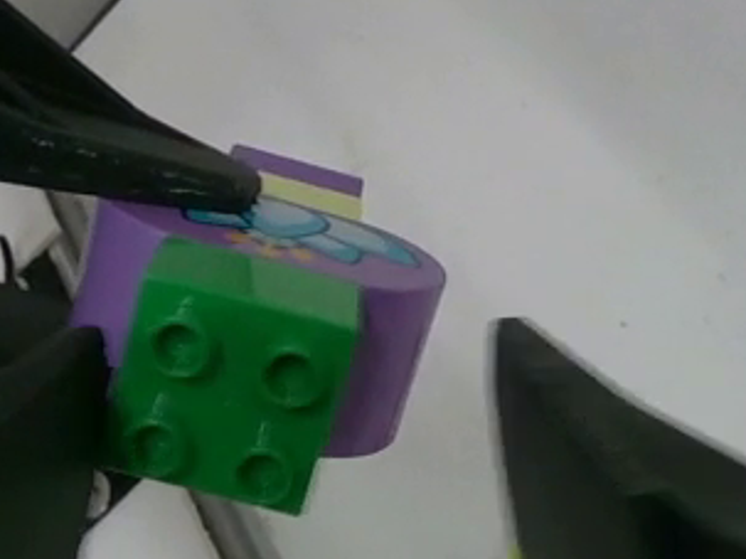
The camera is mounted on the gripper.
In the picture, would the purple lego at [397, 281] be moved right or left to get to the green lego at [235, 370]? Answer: left
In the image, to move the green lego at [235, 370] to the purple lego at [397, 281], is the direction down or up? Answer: up
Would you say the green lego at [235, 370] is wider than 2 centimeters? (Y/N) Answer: Y
